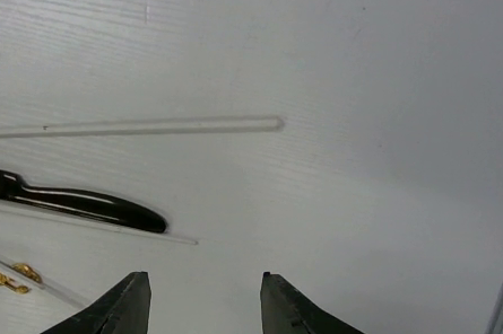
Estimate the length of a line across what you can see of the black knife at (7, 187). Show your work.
Actual span ≈ 1.9 cm
Edge pixels: (5, 200), (11, 172)
Apparent span = sqrt((11 - 5)^2 + (200 - 172)^2) = 29 px
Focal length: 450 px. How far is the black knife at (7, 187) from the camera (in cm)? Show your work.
Distance from the camera = focal length * actual span / apparent span = 450 * 1.9 / 29 = 29.5 cm
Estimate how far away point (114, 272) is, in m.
0.295
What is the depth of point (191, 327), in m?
0.300
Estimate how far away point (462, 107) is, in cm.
26.6
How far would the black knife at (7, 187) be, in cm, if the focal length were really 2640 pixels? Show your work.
Distance from the camera = focal length * actual span / apparent span = 2640 * 1.9 / 29 = 173.0 cm
